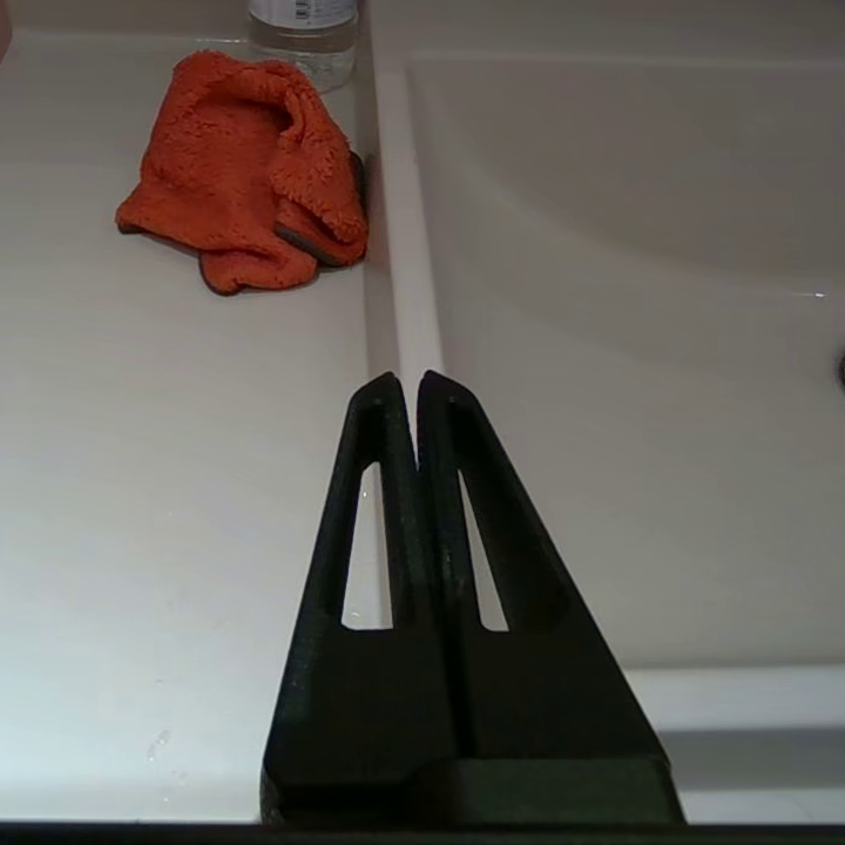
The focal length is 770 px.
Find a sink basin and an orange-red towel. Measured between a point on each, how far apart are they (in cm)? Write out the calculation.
Sink basin: pixel (651, 177), depth ≈ 43.9 cm
Orange-red towel: pixel (250, 171), depth ≈ 35.6 cm
Offset across the image ≈ 22.3 cm
Depth offset = 43.9 - 35.6 = 8.3 cm
Straight-line distance = sqrt(offset across the image^2 + depth offset^2) = sqrt(22.3^2 + 8.3^2) = 23.8 cm
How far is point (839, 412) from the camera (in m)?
0.406
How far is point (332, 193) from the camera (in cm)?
34.8
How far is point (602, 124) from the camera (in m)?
0.423
